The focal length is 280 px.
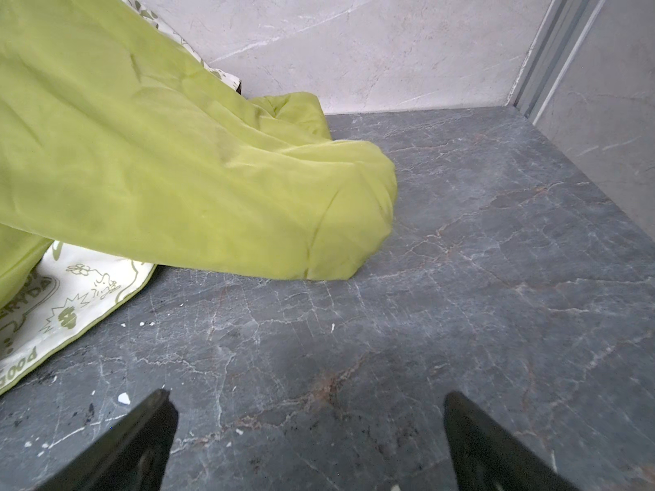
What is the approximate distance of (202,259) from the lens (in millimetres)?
180

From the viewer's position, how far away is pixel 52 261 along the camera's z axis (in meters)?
0.180

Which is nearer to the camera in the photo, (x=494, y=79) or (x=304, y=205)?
(x=304, y=205)

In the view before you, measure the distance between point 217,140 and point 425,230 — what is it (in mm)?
180

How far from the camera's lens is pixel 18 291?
0.188 meters

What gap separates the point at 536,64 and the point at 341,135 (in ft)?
0.920

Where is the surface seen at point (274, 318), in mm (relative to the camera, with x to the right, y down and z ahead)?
(-38, 48, 191)

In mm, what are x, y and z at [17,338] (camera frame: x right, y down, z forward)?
(-212, 60, 173)

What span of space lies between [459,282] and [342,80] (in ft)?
1.032

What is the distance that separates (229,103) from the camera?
0.213 meters

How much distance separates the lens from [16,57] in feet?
0.553

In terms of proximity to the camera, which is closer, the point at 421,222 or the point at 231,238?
the point at 231,238

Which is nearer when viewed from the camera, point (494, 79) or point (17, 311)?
point (17, 311)

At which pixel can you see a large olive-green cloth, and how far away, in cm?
[145, 170], 17.7 cm

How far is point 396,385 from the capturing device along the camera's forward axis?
0.166 m

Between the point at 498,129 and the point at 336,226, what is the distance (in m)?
0.297

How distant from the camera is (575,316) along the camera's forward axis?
0.196 metres

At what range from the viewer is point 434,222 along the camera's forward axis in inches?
9.86

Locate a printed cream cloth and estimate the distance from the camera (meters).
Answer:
(59, 306), 0.190 meters
